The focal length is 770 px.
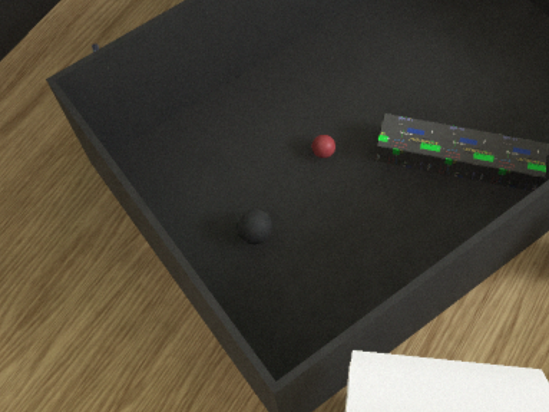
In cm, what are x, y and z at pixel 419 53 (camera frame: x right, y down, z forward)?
(18.7, -19.6, 98.3)

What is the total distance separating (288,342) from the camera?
82.1cm

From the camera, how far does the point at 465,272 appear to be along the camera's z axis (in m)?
0.743

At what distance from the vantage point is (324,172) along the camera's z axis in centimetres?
91.2

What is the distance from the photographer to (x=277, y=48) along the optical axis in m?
0.988

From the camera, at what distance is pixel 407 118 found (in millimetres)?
898

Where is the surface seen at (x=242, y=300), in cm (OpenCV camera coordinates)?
(-3.5, 10.4, 84.5)

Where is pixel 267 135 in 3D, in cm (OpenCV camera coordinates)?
(-0.9, -8.6, 94.0)

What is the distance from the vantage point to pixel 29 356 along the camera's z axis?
2.737 feet

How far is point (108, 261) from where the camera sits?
87.9cm

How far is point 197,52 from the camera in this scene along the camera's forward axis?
89.5 cm

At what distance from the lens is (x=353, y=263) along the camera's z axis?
2.814ft
